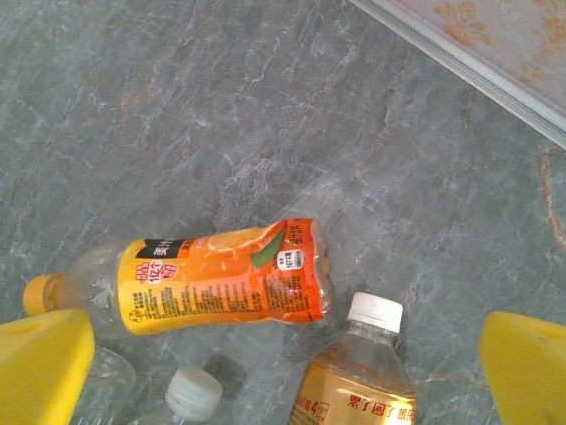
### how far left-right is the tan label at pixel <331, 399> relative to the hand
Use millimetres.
Right 23 millimetres.

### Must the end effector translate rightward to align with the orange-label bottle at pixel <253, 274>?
No.

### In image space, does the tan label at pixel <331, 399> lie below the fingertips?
Yes.

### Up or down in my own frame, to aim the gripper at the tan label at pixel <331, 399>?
Down.

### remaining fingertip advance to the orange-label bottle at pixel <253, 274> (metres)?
0.109 metres.

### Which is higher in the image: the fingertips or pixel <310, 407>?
The fingertips.

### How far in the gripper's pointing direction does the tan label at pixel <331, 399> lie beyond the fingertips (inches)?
2.3 inches.

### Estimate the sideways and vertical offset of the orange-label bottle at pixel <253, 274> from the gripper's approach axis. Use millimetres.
Left 18 millimetres, down 73 millimetres.

